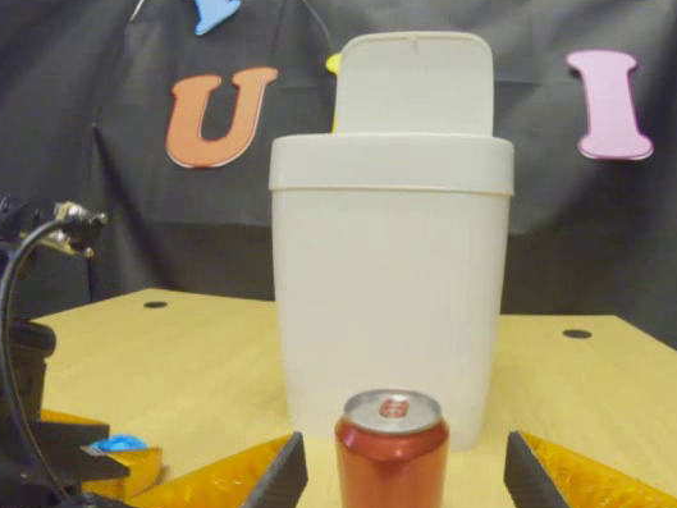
Tell me how far into the scene the spot at pixel (664,229) sits, measured from the camera. I need it in metres.
Answer:
Somewhere near 0.645 meters.
Estimate how far from the lens the spot at pixel (163,132) is. I need it in metres.
Answer:
The depth is 1.005 meters.
distance from camera to the spot at pixel (449,412), in metres?
Answer:
Approximately 0.318 meters.
